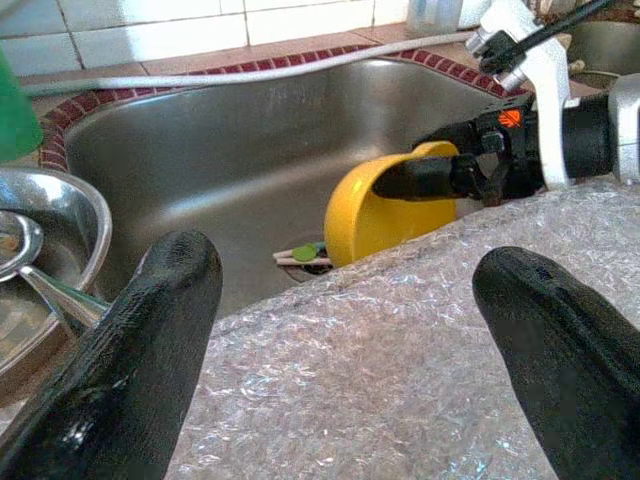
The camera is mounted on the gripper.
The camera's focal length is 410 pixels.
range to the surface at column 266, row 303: 16.4 cm.
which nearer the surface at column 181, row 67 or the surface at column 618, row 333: The surface at column 618, row 333.
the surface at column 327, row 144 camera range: 55.2 cm.
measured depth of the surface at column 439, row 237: 19.3 cm.
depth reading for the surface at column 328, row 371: 14.2 cm.
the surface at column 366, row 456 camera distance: 12.2 cm.
